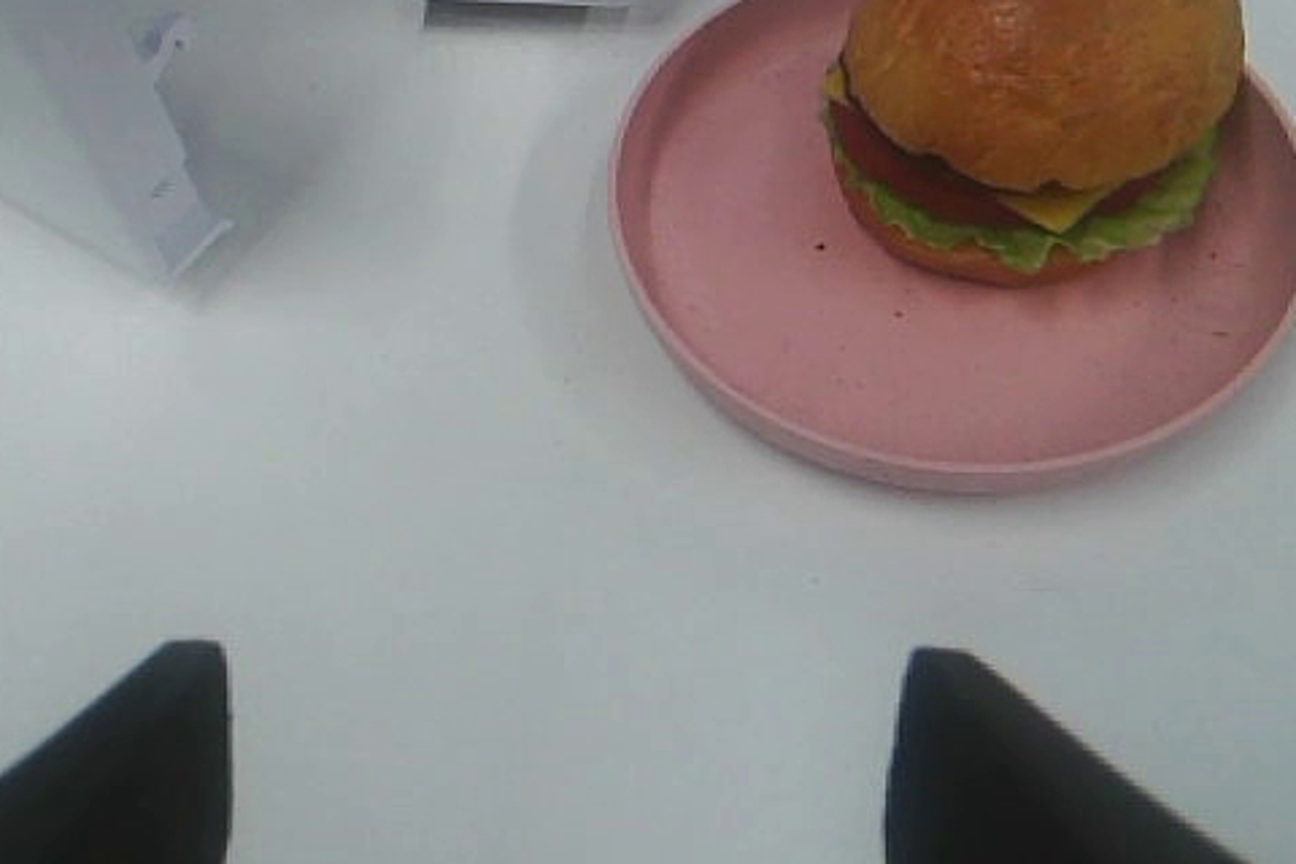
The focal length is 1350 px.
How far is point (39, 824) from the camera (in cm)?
8.8
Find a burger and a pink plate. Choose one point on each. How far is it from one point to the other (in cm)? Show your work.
Burger: pixel (1035, 76), depth ~ 33.4 cm
Pink plate: pixel (884, 371), depth ~ 38.3 cm
Gap in the image plane ~ 7.6 cm
Depth gap = 38.3 - 33.4 = 4.9 cm
Straight-line distance = sqrt(gap in the image plane**2 + depth gap**2) = sqrt(7.6**2 + 4.9**2) = 9.0 cm
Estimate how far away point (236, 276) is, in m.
0.448
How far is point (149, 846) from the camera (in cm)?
9.4
